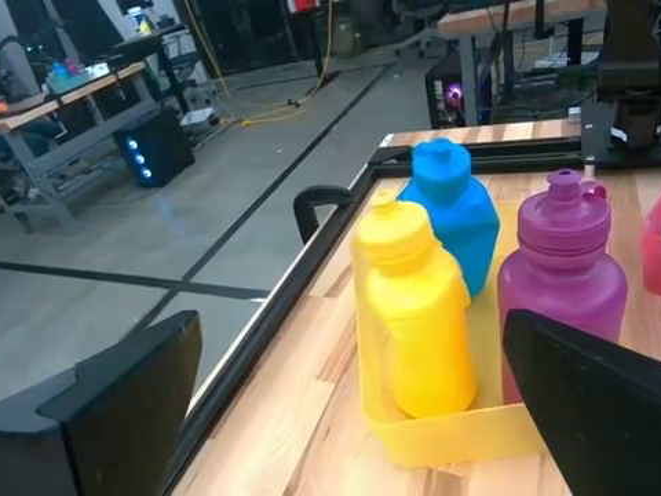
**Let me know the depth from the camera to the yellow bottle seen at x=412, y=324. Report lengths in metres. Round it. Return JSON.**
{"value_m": 0.3}

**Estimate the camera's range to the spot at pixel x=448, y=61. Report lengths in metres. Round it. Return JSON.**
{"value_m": 2.4}

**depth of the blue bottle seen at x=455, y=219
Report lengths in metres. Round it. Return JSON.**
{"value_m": 0.4}

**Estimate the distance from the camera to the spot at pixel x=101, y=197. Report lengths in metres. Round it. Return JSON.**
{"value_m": 3.7}

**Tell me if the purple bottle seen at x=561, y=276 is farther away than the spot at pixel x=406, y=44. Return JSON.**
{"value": false}

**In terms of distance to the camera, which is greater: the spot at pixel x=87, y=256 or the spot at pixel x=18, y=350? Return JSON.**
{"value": "spot at pixel x=87, y=256"}

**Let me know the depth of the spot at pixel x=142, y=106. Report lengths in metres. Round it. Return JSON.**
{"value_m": 3.6}

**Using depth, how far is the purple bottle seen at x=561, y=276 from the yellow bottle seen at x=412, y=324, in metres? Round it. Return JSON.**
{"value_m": 0.1}

